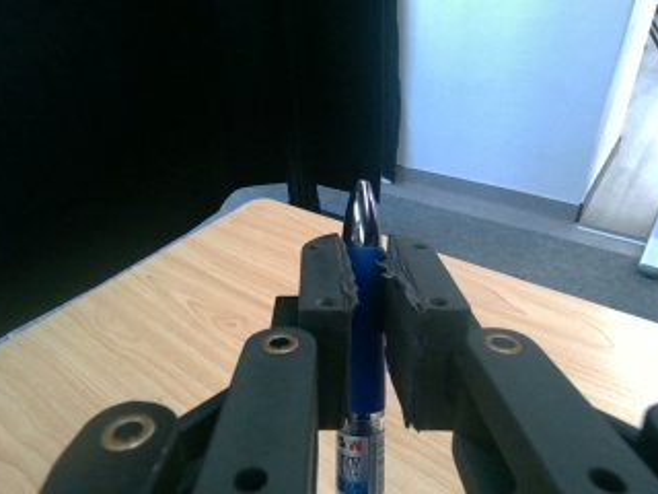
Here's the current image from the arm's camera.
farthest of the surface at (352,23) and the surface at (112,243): The surface at (352,23).
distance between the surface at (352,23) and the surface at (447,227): 2.7 feet.
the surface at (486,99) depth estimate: 5.5 feet.
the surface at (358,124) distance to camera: 4.8 feet.
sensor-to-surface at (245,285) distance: 1.5 feet.
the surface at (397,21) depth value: 5.6 feet.
